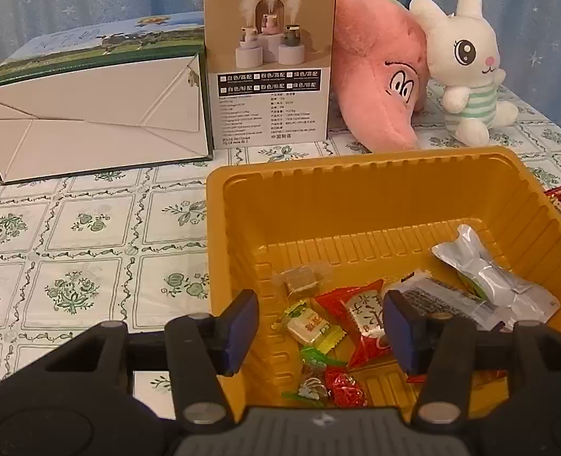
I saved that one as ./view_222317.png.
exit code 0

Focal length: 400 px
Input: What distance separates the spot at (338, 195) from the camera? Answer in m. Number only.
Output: 0.32
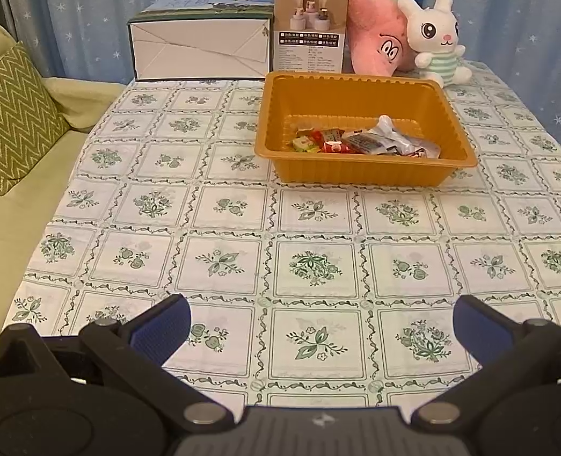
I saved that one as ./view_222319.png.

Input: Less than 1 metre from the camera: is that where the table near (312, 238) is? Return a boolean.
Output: true
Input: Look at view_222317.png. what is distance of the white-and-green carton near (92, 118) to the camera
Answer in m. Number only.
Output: 0.37
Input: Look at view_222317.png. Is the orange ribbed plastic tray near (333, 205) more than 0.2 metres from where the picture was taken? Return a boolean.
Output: true
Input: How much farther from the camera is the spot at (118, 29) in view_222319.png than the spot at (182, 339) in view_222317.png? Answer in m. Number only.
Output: 1.01
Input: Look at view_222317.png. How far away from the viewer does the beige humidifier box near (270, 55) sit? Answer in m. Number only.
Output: 0.38
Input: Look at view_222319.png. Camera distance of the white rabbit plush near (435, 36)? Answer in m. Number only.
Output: 0.63
